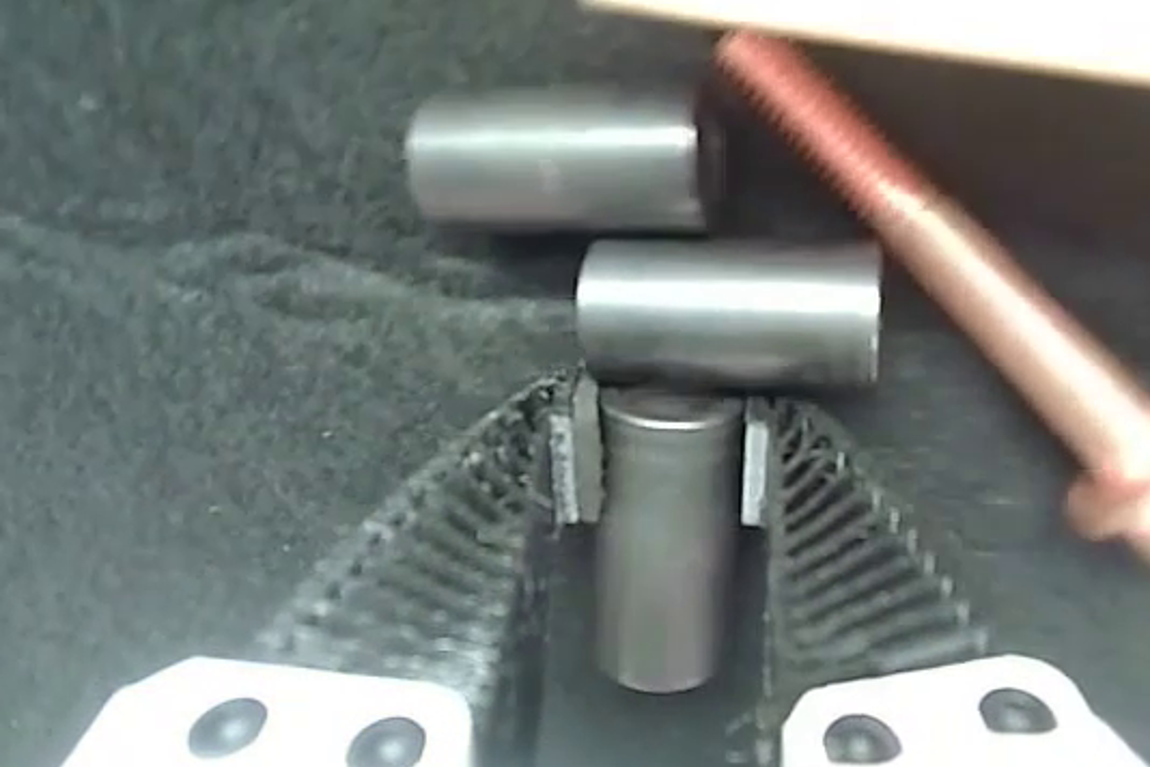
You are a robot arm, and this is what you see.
Q1. Suppose a sheet of paper hides the photo's right half. Would most of the copper bolt at <948, 287> be hidden?
A1. yes

Q2. If you had to point to where the copper bolt at <948, 287> isn't, would you point right or left of centre?
A2. left

